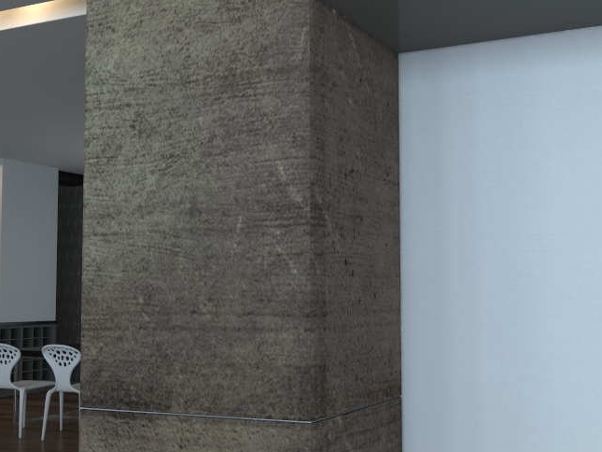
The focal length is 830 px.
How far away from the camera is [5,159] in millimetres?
10786

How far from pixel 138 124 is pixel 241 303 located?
412mm

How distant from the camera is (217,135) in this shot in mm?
1521

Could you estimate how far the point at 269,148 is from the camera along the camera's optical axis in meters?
1.47

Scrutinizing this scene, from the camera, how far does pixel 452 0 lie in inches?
58.2

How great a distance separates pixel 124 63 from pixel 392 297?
71 cm

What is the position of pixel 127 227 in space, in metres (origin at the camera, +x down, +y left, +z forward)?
(0.00, 0.33, 1.61)

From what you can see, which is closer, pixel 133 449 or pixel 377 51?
pixel 133 449

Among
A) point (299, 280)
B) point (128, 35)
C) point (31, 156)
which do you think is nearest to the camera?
point (299, 280)

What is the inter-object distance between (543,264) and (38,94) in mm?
6562

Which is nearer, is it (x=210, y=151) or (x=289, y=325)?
(x=289, y=325)

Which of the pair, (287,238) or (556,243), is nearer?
(287,238)

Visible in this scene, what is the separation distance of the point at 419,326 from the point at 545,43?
64 centimetres

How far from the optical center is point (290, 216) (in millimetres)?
1436

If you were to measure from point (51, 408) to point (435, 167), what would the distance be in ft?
28.3

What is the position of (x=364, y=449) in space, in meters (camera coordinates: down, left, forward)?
(0.43, -0.12, 1.56)

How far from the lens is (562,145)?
63.6 inches

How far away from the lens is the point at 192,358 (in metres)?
1.51

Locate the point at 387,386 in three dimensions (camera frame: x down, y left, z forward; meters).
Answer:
(0.33, -0.18, 1.68)

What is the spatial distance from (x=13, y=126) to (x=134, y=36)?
767 cm

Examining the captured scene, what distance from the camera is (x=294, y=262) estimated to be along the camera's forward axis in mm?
1426

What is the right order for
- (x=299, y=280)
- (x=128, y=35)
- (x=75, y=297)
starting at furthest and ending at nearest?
(x=75, y=297) > (x=128, y=35) > (x=299, y=280)

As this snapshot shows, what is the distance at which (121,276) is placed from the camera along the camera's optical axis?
5.26 feet
